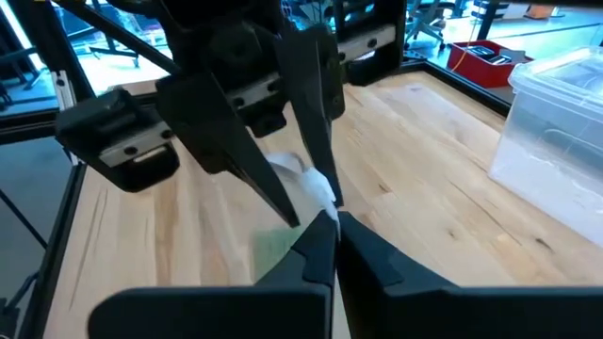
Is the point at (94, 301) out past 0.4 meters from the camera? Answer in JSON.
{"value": false}

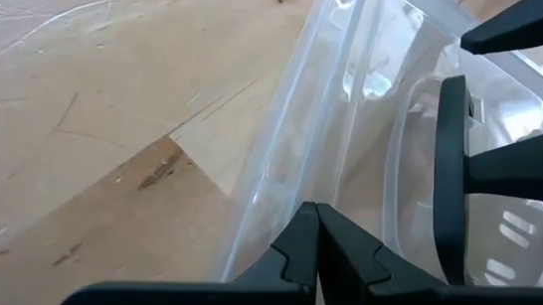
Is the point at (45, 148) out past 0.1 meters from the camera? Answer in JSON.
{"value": false}

